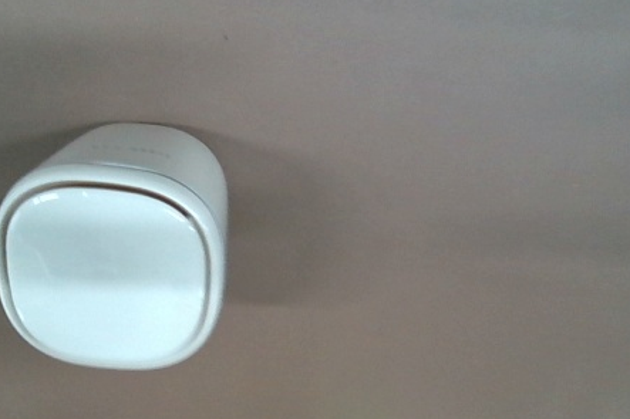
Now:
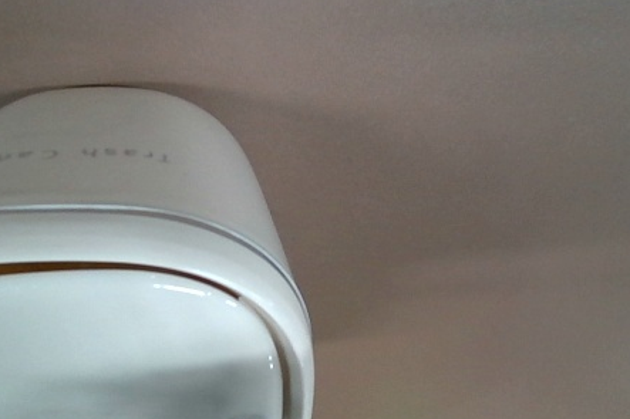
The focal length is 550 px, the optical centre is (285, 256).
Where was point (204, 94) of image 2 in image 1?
[204, 134]
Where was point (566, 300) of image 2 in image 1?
[442, 298]
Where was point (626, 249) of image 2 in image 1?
[481, 265]
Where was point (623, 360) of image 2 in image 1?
[493, 354]
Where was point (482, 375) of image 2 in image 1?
[385, 349]
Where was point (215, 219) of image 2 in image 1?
[183, 179]
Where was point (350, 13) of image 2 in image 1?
[289, 97]
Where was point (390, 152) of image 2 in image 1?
[313, 179]
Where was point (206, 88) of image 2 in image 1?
[206, 131]
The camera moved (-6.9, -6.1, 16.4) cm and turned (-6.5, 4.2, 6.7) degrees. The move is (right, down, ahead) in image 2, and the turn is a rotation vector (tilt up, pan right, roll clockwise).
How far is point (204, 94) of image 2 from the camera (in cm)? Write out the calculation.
Same point in image 1: (204, 134)
Lens distortion: small
With the camera's turn undone = (204, 134) rotated by (6.5, -4.2, -6.7) degrees = (141, 78)
Disparity in x = 141 - 204 = -63 px
Pixels from centre = 141 - 285 = -144 px
Depth = (focal length * move right - pixels from centre * move ahead) / disparity = (550 * (-6.9) - (-144) * 16.4) / (-63) = (-3795 - (-2361.6)) / (-63) = -1433.4 / (-63) = 22.8 cm
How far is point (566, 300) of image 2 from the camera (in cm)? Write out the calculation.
Same point in image 1: (442, 298)
Lens distortion: small
With the camera's turn undone = (442, 298) rotated by (6.5, -4.2, -6.7) degrees = (399, 220)
Disparity in x = 399 - 566 = -167 px
Pixels from centre = 399 - 285 = 114 px
Depth = (focal length * move right - pixels from centre * move ahead) / disparity = (550 * (-6.9) - 114 * 16.4) / (-167) = (-3795 - 1869.6) / (-167) = -5664.6 / (-167) = 33.9 cm
